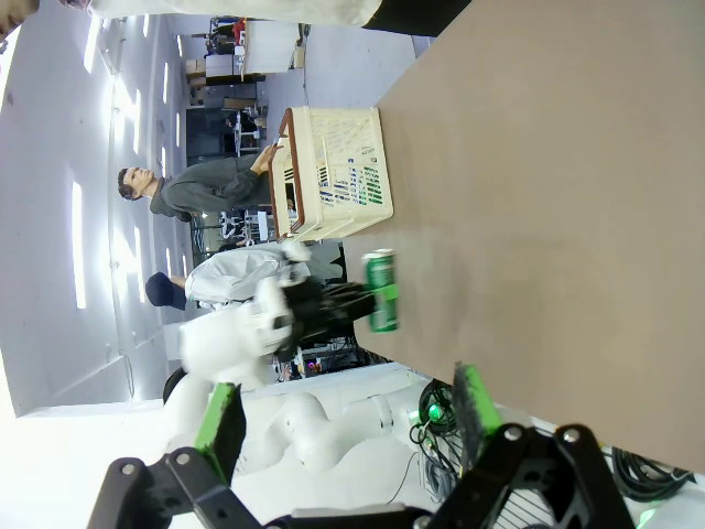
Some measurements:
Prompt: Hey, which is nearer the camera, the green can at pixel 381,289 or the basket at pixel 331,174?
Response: The green can.

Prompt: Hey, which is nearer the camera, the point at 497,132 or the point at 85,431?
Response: The point at 497,132.

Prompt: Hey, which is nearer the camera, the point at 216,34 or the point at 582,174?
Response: The point at 582,174.

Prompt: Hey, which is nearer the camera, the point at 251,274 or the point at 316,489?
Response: The point at 316,489.

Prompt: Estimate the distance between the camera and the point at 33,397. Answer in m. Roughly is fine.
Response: 1.8 m.

